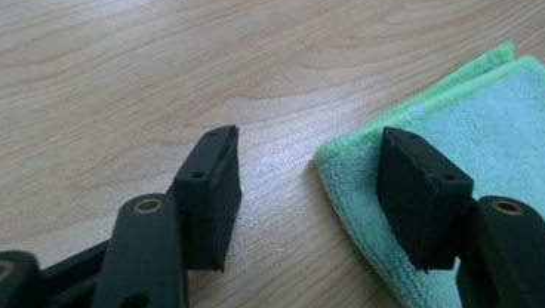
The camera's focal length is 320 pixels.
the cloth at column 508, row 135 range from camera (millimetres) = 123
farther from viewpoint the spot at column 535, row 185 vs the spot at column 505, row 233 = spot at column 535, row 185
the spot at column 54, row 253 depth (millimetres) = 94
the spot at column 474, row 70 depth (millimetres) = 143
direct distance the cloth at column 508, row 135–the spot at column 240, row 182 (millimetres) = 107
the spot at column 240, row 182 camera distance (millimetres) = 111
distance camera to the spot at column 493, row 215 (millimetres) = 64
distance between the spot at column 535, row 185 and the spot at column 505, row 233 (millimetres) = 77
